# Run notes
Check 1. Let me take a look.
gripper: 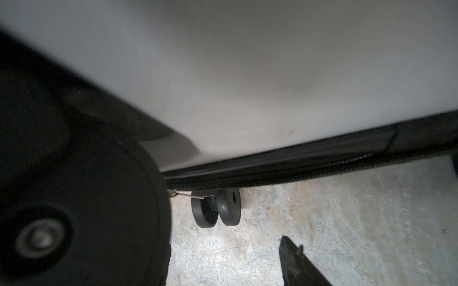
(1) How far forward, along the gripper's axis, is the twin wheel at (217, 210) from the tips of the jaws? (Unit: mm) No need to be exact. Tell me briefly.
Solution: Roughly 83 millimeters ahead of the tips.
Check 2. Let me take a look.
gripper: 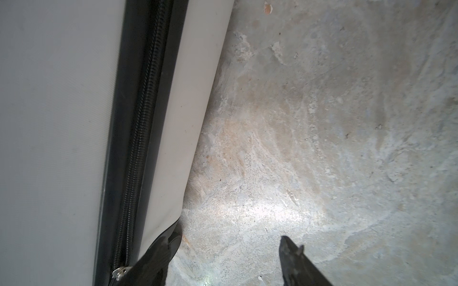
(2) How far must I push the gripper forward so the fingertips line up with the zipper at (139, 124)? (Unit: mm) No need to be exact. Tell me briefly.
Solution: Still 37 millimeters.
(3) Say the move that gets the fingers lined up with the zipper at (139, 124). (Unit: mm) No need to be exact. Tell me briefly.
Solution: Approximately 50 millimeters to the left and 57 millimeters up.
